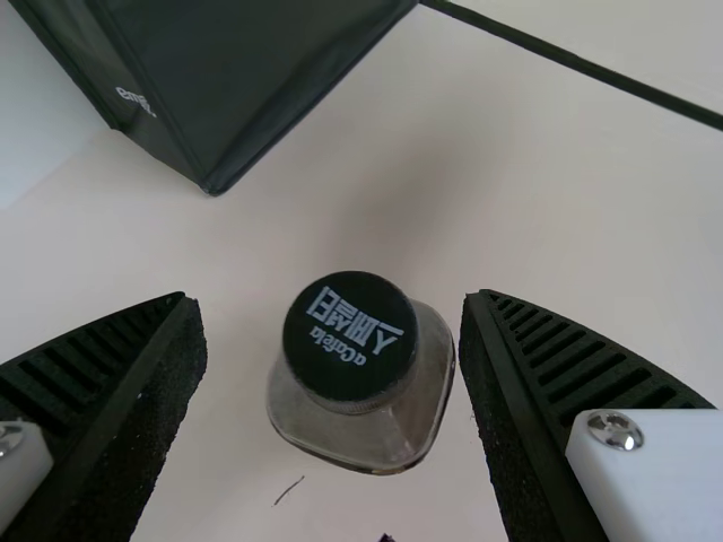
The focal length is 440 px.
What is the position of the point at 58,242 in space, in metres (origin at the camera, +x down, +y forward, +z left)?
(-0.017, 0.333, 0.231)

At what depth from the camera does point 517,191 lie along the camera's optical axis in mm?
330

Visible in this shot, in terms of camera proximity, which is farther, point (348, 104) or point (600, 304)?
point (348, 104)

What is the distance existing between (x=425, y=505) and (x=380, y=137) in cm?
26.5

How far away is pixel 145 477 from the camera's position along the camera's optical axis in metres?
0.09

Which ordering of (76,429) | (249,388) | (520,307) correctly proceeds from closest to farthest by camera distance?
(76,429) < (520,307) < (249,388)

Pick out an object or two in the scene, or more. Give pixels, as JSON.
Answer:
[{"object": "coffee bottle", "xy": [398, 427]}]

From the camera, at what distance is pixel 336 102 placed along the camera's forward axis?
1.237 feet

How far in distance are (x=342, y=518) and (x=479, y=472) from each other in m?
0.08

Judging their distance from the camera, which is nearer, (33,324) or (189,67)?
(189,67)

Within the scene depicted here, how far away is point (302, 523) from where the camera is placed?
0.813 ft

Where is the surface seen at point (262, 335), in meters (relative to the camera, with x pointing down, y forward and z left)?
(0.048, 0.294, 0.066)

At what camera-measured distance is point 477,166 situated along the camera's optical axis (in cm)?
34.1

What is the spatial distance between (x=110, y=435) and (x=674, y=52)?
0.49 meters

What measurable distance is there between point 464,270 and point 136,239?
24.4 centimetres

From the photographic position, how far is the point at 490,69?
382 mm

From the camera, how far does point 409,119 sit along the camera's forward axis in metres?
0.36

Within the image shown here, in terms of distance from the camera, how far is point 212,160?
0.33 metres
